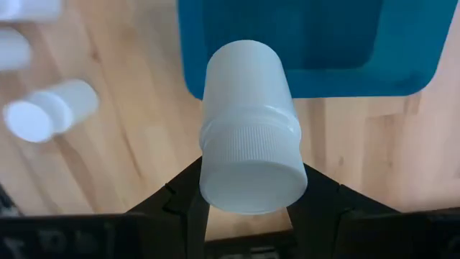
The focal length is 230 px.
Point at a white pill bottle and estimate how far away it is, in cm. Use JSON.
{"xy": [247, 108], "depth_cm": 8.1}
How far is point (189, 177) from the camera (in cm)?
8.0
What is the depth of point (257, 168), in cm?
7.1
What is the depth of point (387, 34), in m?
0.221
